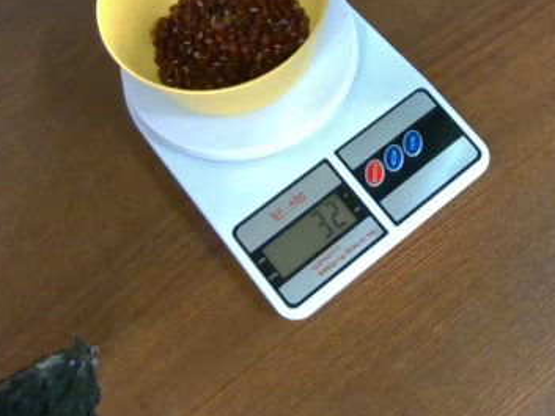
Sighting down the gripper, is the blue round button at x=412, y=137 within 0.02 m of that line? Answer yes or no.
no
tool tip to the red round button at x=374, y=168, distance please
0.21 m
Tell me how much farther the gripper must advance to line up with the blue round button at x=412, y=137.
0.21 m
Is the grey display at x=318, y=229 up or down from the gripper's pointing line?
down
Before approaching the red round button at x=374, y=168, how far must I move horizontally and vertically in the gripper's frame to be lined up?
0.02 m to the right; 0.04 m down
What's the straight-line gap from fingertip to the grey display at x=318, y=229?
0.19 m
